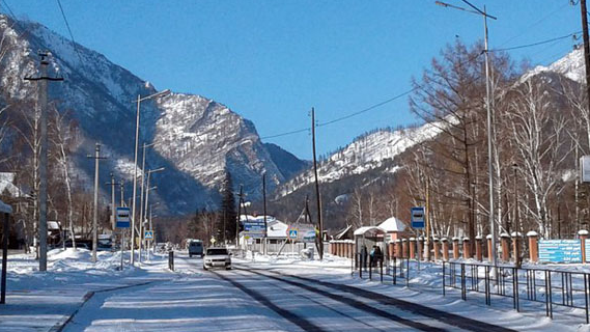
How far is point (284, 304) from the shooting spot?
25.1 metres

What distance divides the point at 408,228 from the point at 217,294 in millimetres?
50826

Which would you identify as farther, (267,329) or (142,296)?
(142,296)

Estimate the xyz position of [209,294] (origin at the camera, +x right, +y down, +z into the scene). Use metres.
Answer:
(-2.84, 4.28, 28.60)

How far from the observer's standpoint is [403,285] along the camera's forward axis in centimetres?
3385

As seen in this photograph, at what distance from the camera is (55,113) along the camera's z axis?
58.9 m

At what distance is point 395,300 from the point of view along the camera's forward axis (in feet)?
88.8

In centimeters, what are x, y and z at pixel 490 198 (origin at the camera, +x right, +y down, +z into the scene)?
(894, 148, 3872)

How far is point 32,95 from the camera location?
182 ft

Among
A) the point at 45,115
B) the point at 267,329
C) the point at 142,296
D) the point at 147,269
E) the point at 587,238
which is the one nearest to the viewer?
the point at 267,329

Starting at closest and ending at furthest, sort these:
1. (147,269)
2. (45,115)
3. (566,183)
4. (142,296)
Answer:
(142,296), (45,115), (147,269), (566,183)

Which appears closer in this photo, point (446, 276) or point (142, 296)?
point (142, 296)

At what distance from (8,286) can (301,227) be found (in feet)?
164

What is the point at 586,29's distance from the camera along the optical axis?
29851mm

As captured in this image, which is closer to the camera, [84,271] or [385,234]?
[84,271]

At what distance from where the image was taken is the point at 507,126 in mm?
58746

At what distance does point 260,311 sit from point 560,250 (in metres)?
29.7

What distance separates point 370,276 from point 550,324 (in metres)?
20.7

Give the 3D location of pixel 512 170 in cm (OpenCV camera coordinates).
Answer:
(1599, 33, 6222)

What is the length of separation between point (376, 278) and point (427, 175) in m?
32.4

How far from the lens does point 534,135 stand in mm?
55210

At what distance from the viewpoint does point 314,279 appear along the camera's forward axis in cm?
4149

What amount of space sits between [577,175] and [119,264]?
116ft
